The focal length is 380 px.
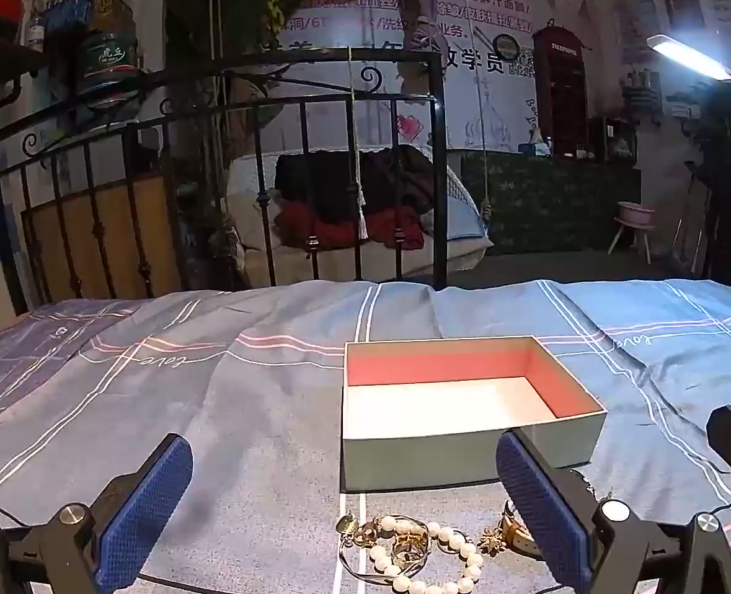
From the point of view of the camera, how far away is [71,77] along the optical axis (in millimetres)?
1001

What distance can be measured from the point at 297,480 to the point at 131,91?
0.961m

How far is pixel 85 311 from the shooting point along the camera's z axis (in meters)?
0.612

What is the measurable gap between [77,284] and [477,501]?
1075 millimetres

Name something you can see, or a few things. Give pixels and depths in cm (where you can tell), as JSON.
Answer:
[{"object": "pearl bracelet", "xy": [446, 565]}, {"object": "black iron headboard", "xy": [260, 155]}, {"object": "open pale box", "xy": [470, 453], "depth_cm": 23.7}, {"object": "blue plaid bedsheet", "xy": [222, 403], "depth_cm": 34.3}]

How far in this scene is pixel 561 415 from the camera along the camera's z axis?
306mm

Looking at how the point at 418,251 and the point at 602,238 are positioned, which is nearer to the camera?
the point at 418,251

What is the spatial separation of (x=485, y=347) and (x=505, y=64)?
10.237 ft

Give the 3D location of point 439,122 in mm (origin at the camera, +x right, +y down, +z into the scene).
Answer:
(197, -461, 918)

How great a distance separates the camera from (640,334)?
0.435 m

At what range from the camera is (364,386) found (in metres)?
0.380

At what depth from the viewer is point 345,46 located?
230.9 centimetres

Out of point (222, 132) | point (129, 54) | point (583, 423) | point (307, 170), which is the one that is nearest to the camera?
point (583, 423)

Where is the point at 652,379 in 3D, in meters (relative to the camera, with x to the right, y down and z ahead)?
(0.333, 0.086, 0.340)

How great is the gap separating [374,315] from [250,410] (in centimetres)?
24.9

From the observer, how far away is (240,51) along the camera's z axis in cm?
167.2

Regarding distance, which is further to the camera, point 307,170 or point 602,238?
point 602,238

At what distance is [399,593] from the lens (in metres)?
0.161
